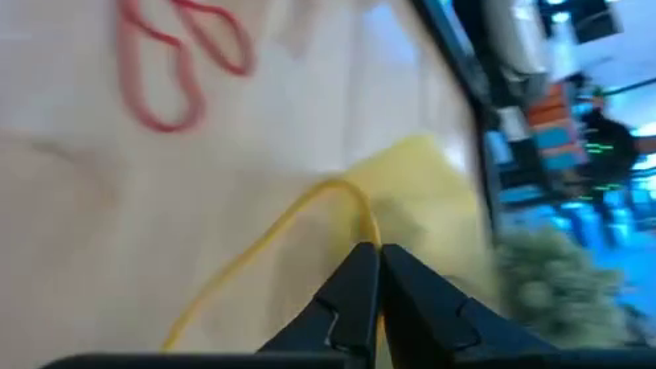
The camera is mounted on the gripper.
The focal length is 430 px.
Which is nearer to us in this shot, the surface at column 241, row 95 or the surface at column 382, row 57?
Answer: The surface at column 241, row 95.
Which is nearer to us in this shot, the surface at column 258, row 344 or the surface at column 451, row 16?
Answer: The surface at column 258, row 344.
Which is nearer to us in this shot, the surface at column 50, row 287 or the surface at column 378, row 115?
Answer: The surface at column 50, row 287.
